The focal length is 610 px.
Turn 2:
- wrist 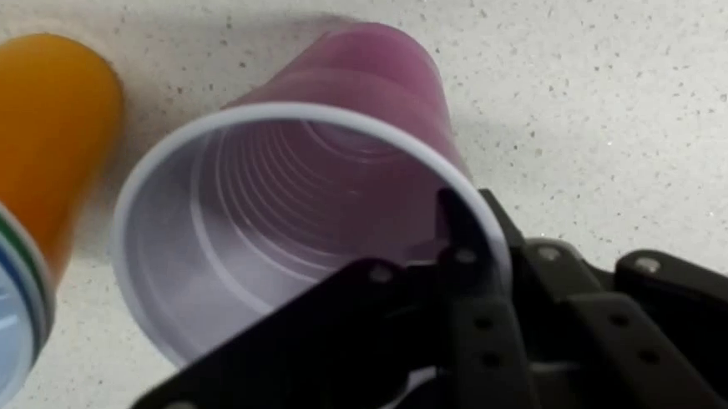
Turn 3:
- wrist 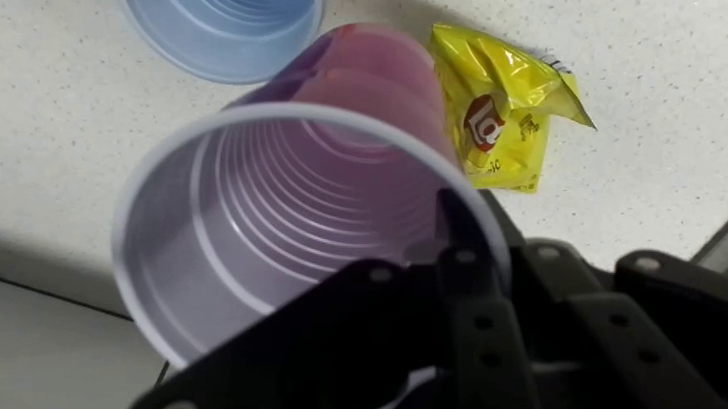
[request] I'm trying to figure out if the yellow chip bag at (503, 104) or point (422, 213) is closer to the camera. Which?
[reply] Going with point (422, 213).
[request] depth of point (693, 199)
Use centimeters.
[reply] 43.1 cm, roughly.
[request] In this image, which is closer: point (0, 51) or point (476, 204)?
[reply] I'd say point (476, 204).
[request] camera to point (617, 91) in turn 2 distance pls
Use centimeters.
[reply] Point (617, 91) in turn 2 sits about 25.7 cm away.
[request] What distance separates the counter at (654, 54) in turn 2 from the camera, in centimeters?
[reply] Estimated at 24.8 cm.
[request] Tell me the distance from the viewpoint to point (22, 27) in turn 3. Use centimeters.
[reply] Close to 43.3 cm.
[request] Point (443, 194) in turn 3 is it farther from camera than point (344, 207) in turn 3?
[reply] Nope.
